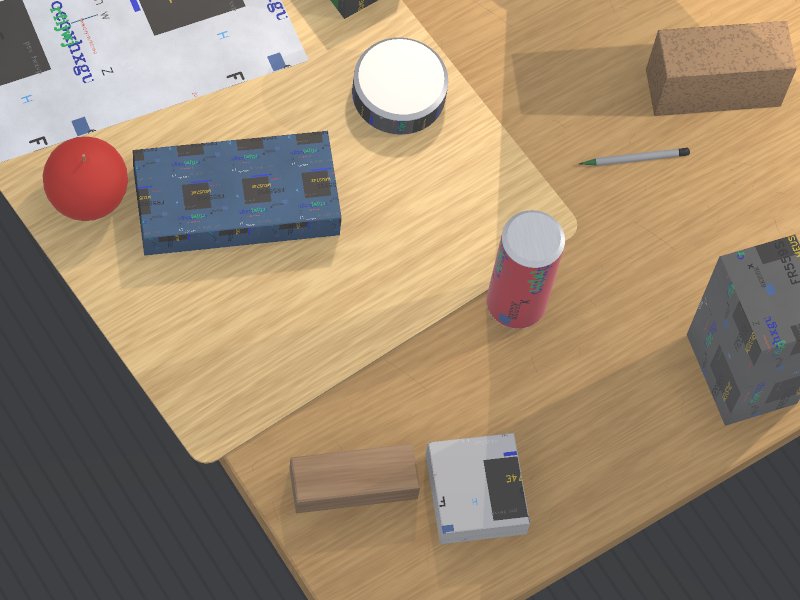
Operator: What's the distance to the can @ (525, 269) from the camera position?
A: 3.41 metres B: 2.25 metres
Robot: B
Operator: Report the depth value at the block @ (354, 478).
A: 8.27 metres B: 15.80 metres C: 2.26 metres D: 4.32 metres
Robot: C
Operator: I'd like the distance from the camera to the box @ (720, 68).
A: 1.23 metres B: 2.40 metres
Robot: B
